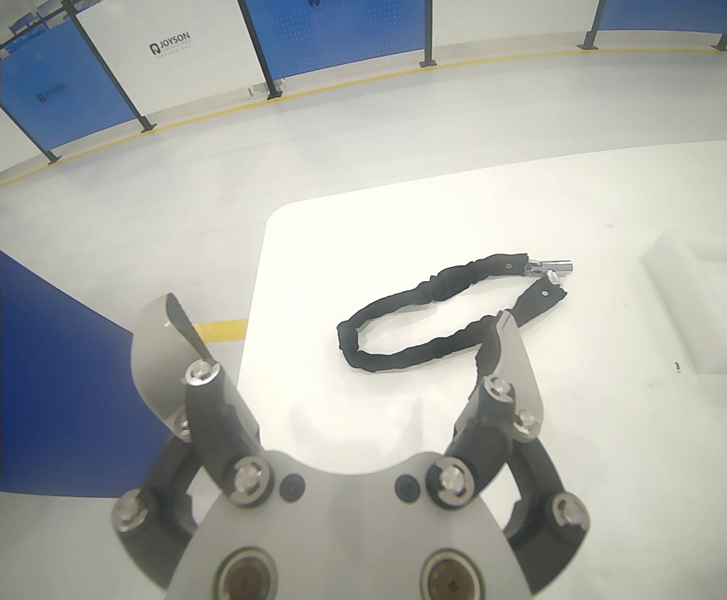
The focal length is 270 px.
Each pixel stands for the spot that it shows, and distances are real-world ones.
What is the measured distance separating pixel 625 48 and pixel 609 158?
331.1cm

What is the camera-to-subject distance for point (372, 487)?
0.213 feet

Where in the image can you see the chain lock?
[443, 283]

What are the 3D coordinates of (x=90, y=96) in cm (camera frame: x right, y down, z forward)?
(-260.7, -201.1, 240.5)

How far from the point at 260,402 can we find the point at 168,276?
4.660 ft

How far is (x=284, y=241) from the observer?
457mm

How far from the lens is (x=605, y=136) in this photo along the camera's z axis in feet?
4.845

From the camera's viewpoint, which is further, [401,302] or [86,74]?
[86,74]

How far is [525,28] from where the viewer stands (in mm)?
2100

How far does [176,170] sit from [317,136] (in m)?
1.133

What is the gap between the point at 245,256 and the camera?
140.2cm

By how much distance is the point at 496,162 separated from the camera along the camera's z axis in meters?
1.489

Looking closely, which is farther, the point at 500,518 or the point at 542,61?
the point at 542,61

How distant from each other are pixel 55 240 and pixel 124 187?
2.070ft

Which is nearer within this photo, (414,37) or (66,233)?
(66,233)

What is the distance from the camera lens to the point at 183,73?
235.5cm

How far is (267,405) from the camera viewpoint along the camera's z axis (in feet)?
1.027

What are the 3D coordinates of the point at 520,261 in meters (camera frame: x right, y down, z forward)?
(0.207, -0.048, 0.331)
